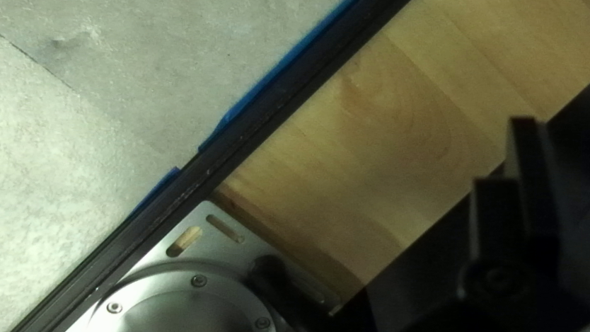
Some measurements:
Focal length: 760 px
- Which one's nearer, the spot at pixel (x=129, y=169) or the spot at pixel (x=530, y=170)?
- the spot at pixel (x=530, y=170)
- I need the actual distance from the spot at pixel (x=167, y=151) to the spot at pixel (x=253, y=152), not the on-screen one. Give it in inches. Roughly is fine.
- 2 inches
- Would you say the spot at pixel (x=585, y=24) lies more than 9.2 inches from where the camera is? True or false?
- true
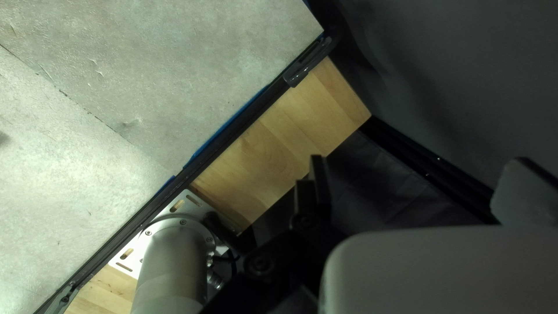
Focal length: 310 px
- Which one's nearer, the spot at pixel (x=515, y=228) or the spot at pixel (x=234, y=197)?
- the spot at pixel (x=515, y=228)
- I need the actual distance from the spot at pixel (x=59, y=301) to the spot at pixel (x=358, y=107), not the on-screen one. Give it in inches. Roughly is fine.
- 22 inches
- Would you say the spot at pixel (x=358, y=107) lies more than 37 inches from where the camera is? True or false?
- false
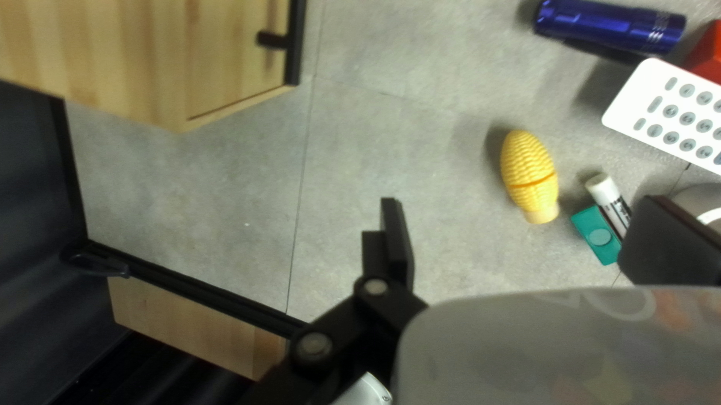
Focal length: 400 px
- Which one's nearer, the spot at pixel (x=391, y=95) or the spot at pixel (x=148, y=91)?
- the spot at pixel (x=148, y=91)
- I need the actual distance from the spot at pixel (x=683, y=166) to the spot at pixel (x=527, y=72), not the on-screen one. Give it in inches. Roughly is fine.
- 5 inches
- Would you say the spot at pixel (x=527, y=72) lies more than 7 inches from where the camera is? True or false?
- true
